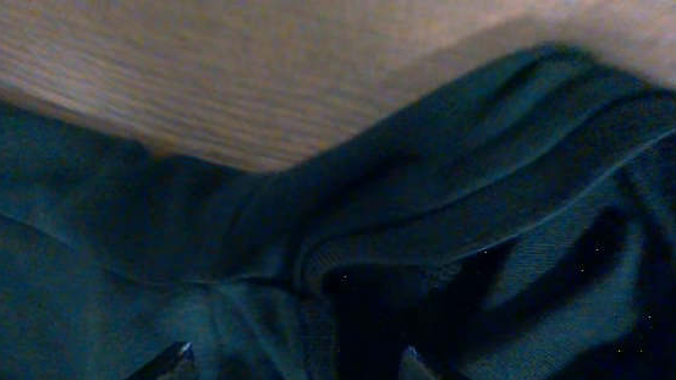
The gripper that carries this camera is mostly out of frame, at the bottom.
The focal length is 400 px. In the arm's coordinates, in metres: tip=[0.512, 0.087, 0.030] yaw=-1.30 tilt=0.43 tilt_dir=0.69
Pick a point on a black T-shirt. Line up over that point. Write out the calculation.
Black T-shirt: pixel (313, 244)
Spot straight below the gripper: (317, 320)
Error right in the picture ≈ 0.000 m
Error up in the picture ≈ 0.026 m
Picture right, in the arm's axes = (cos(yaw), sin(yaw)) = (cos(-1.30), sin(-1.30)) = (0.267, -0.964)
Picture up, in the arm's axes = (-sin(yaw), cos(yaw)) = (0.964, 0.267)
Move = error right × picture right + error up × picture up = 0.000 × (0.267, -0.964) + 0.026 × (0.964, 0.267) = (0.025, 0.007) m
Goal = tip + move = (0.512, 0.087) + (0.025, 0.007) = (0.537, 0.094) m
Length of the move = √(0.025² + 0.007²) = 0.026 m
Lined up already (within 0.02 m)? 0.026 ≥ 0.02, so no
